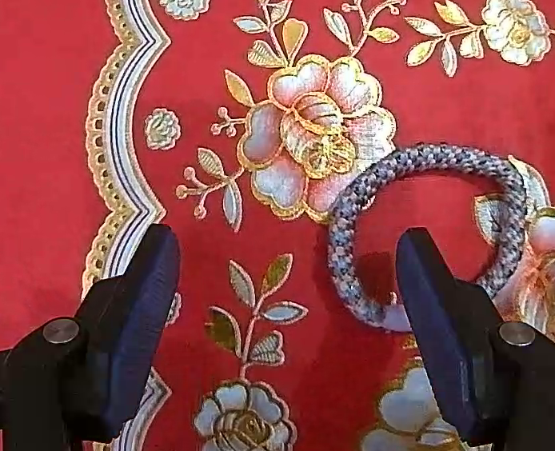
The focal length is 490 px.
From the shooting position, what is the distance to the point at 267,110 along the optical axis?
0.140 metres

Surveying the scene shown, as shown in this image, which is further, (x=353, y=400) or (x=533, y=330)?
(x=353, y=400)

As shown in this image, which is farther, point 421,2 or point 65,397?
point 421,2

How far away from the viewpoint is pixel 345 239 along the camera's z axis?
0.130 m

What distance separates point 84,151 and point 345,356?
0.095 meters

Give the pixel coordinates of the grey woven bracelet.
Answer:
(425, 231)

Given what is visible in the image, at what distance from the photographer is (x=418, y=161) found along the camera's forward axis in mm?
136

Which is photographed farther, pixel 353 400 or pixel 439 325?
pixel 353 400

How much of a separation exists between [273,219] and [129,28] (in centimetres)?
7.4

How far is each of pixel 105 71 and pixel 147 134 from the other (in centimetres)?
2.5

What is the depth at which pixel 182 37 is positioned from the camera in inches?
5.52

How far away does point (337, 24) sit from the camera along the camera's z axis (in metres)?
0.143

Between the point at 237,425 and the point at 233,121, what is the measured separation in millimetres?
88

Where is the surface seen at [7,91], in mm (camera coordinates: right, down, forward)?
(-87, -39, 137)

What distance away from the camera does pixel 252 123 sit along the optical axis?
14.0 centimetres

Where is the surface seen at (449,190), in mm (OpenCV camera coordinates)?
(51, -9, 140)

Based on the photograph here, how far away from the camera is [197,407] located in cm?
13.4

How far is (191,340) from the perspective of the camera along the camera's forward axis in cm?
13.5
